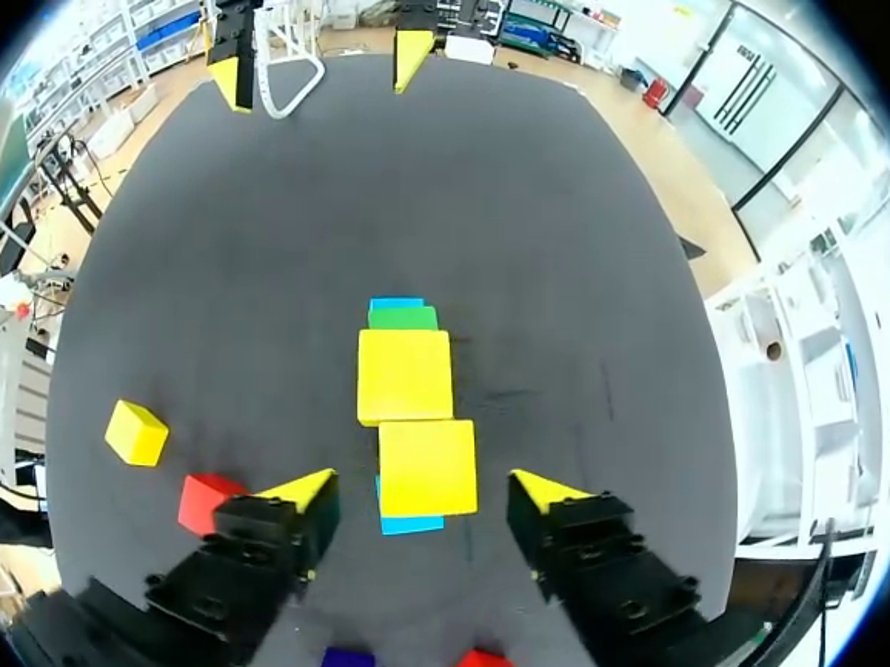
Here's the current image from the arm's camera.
What's the minimum gripper opening that fits around the bright yellow cube located at (402, 365)? [cm] Tell me briefly. -> About 2.9 cm.
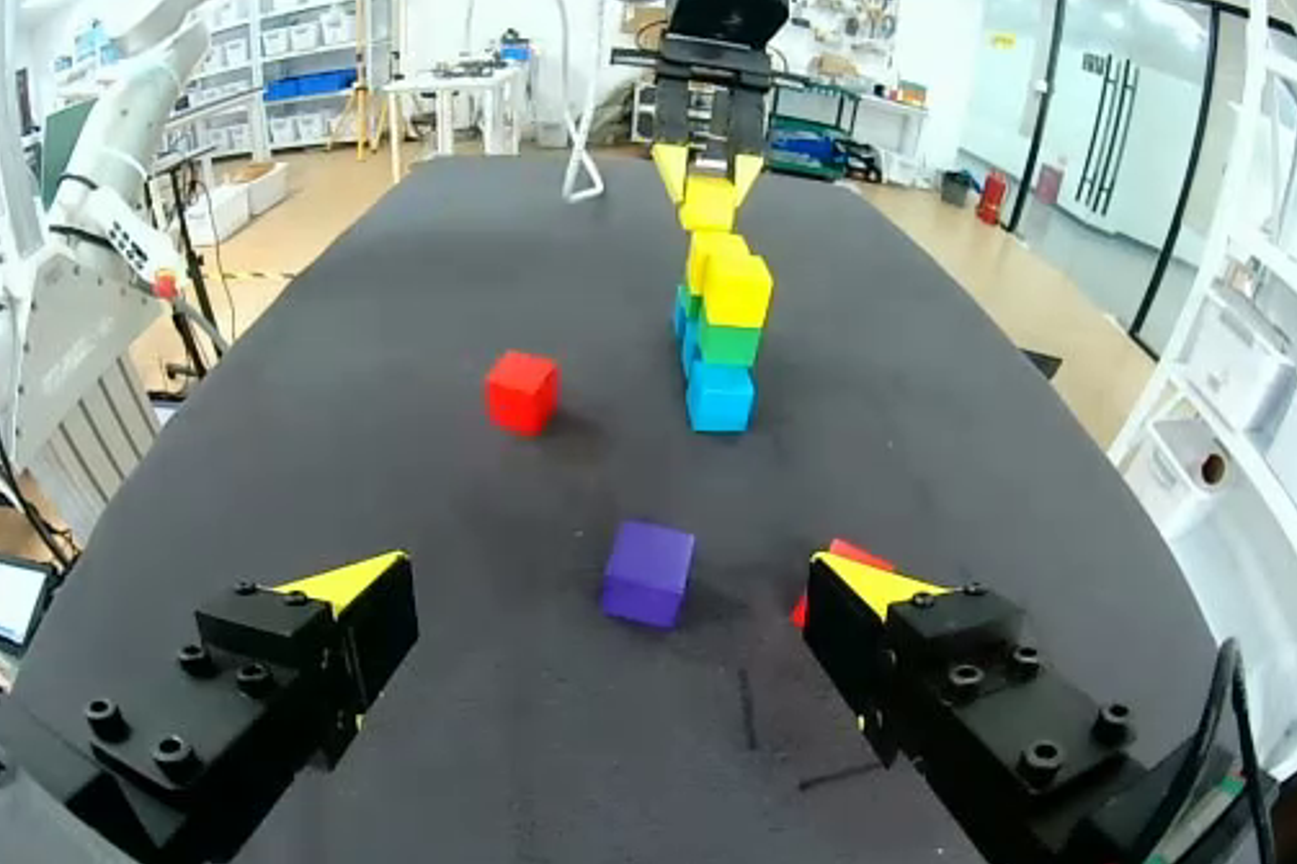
What's the minimum gripper opening that fits around the purple cube located at (645, 581)? [cm] Tell me briefly. -> About 2.8 cm.
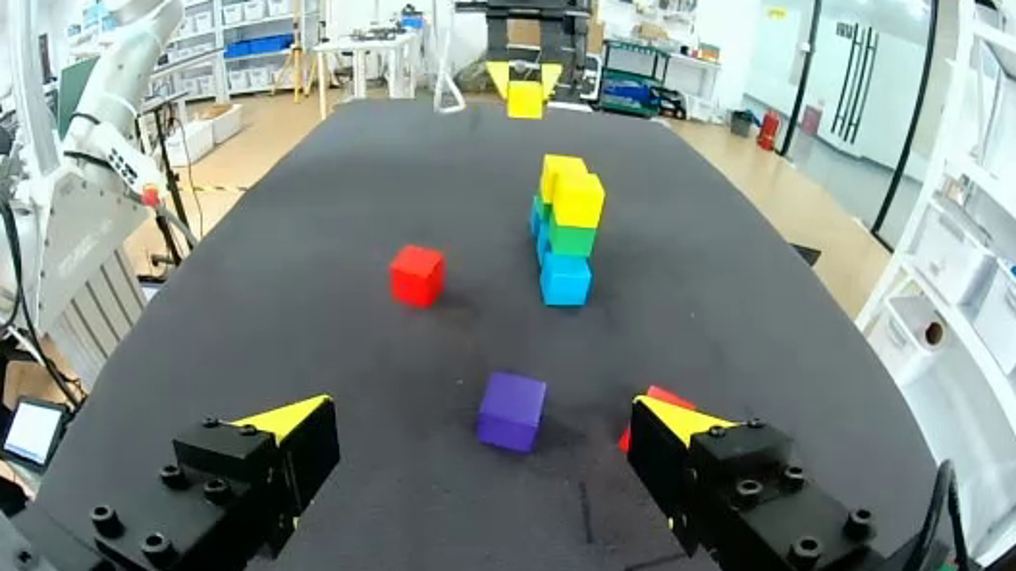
What's the minimum gripper opening that fits around the yellow cube located at (577, 191)? [cm] Tell me briefly. -> About 3.5 cm.
